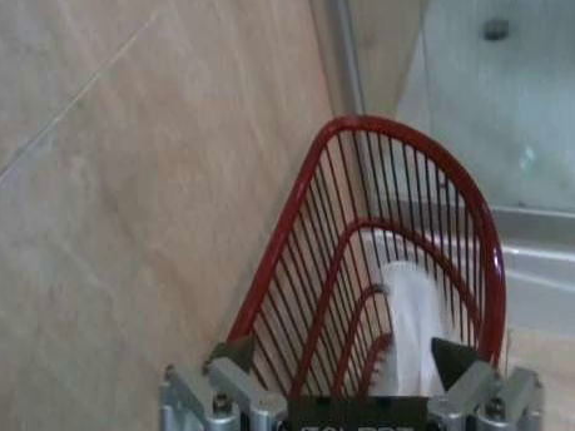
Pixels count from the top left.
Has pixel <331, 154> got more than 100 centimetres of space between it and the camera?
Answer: No.
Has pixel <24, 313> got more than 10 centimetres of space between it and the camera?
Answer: Yes.
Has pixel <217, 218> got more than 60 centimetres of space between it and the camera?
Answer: No.
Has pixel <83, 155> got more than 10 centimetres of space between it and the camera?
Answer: Yes.
